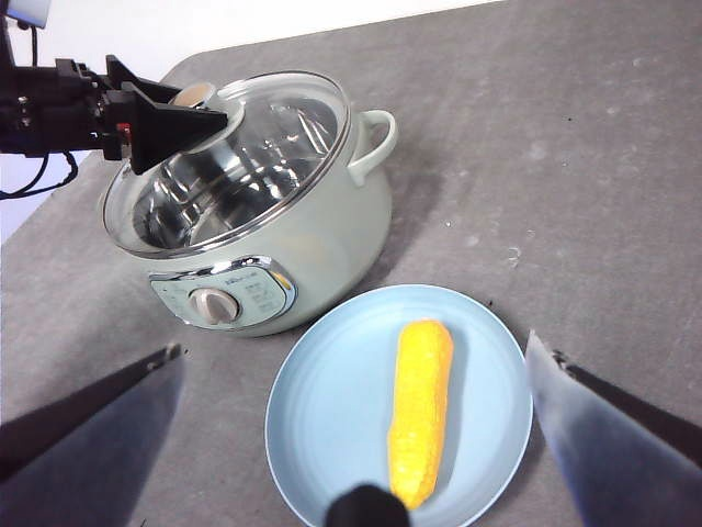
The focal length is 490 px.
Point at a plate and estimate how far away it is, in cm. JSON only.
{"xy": [330, 403], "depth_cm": 39.8}
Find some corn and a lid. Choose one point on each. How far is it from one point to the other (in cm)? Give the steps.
Corn: pixel (425, 346), depth ≈ 35.9 cm
Lid: pixel (217, 189), depth ≈ 53.1 cm
Offset in the image plane ≈ 24.3 cm
Depth offset = 53.1 − 35.9 = 17.2 cm
Straight-line distance = √(offset in the image plane² + depth offset²) = √(24.3² + 17.2²) = 29.8 cm
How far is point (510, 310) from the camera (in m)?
0.403
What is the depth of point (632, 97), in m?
0.511
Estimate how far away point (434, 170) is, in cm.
54.6
